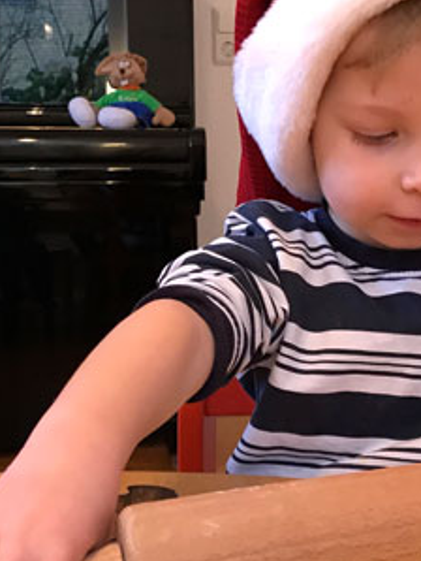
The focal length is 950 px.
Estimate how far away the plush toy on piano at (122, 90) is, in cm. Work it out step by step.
Edge pixels: (68, 113), (174, 113)
True span ~ 29.6 cm
Span in the image = 174 - 68 = 106 px
Depth = focal length * true span / span in the image = 950 * 29.6 / 106 = 265.3 cm
